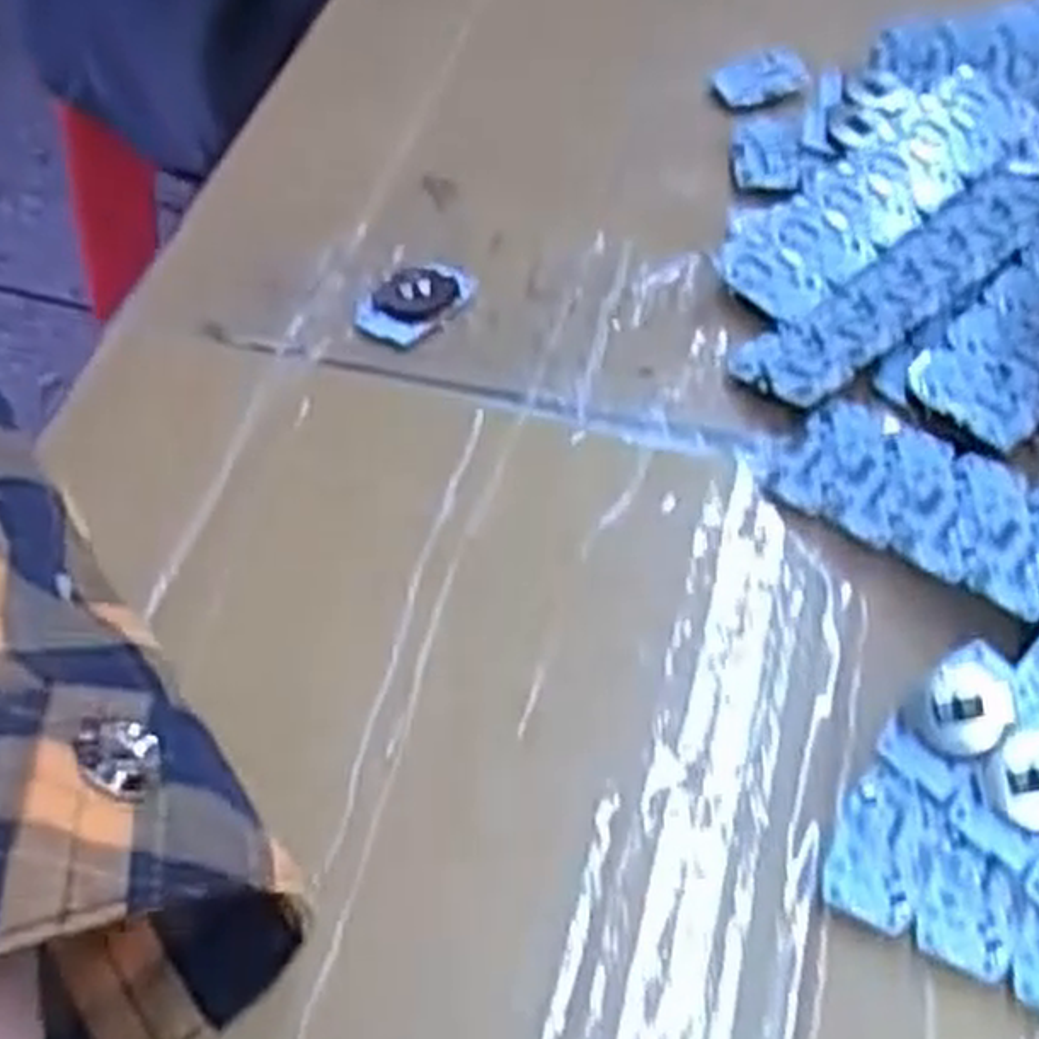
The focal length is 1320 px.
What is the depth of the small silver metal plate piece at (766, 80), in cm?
40.1
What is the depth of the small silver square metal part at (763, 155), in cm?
37.5
